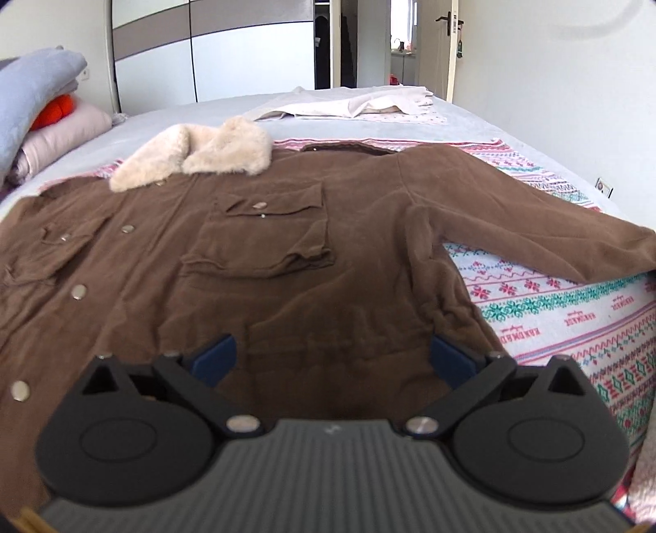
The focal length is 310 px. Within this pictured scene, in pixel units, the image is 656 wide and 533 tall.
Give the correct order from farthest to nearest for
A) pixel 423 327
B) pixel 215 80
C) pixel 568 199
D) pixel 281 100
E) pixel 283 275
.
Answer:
pixel 215 80 > pixel 281 100 > pixel 568 199 > pixel 283 275 > pixel 423 327

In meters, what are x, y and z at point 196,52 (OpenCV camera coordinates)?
(-0.956, -1.511, 1.596)

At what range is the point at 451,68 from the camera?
62.16 inches

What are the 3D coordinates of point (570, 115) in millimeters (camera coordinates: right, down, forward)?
(995, -632, 856)

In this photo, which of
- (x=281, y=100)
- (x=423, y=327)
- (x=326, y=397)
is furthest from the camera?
(x=281, y=100)

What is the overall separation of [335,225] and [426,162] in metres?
0.146

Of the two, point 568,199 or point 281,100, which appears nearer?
point 568,199

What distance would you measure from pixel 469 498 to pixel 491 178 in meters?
0.354

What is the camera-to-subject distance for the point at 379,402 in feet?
0.438

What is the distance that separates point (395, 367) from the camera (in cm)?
14.6

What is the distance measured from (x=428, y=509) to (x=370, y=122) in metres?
0.750

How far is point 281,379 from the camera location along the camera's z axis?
0.146 metres

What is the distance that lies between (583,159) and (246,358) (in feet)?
4.496

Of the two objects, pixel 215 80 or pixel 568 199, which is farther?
pixel 215 80

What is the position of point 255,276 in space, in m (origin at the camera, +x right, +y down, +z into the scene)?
(-0.053, 0.007, 0.205)

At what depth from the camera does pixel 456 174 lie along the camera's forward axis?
0.296 meters

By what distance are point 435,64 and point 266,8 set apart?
1.264 metres

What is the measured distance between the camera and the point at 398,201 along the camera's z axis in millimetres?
260

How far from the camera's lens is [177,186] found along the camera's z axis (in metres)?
0.331

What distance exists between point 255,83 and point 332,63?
1.828 feet

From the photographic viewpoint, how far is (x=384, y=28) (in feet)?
9.029

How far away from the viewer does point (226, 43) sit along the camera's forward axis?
1583 mm

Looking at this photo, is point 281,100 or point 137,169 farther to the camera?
point 281,100
